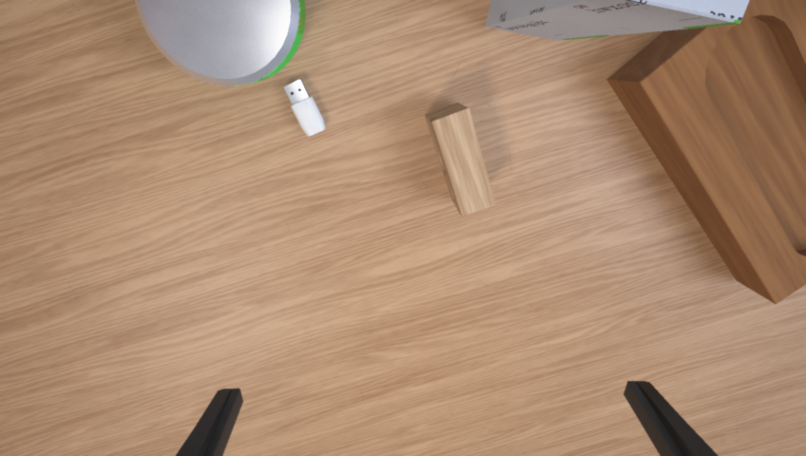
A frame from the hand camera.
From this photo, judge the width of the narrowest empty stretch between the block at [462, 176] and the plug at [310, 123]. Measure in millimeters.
About 67 mm.
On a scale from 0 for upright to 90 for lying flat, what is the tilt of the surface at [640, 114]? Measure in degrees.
About 0°.
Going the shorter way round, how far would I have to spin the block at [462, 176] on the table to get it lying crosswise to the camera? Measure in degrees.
About 71°.
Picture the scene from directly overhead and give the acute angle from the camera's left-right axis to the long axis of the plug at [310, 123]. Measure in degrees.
About 67°.
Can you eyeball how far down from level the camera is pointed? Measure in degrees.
About 68°.
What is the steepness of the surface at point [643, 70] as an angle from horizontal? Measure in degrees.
About 90°.
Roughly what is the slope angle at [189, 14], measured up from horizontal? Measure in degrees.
About 0°.
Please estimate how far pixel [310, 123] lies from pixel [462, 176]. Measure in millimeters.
About 103 mm.
